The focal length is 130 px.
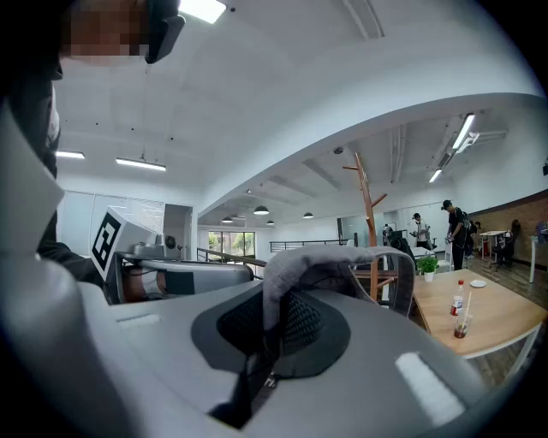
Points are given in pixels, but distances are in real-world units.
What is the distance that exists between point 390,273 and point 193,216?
15.473 ft

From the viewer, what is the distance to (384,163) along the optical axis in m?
3.236

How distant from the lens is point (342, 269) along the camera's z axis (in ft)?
0.339

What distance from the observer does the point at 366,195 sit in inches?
22.43

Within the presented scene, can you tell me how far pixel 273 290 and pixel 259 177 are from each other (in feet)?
6.075

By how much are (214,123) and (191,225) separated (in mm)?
3090

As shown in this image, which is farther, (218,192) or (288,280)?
(218,192)

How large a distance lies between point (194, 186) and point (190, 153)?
1520 millimetres

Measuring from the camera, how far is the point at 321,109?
112.0cm

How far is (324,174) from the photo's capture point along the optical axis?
13.712 ft

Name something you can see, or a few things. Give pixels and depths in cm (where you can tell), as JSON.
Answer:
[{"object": "potted plant", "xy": [427, 266]}, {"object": "cup", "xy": [462, 326]}, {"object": "bottle", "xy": [460, 300]}, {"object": "coat rack", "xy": [368, 210], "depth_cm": 55.1}]

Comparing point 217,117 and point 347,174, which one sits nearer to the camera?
point 217,117

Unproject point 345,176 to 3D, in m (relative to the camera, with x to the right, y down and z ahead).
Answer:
(2.554, -1.498, 4.280)

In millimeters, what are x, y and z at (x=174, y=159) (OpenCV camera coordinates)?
(-3125, -1793, 3192)

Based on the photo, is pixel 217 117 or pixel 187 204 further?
pixel 187 204

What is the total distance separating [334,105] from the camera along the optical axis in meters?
1.002

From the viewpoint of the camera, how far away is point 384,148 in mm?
2618

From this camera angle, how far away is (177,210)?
3.784m
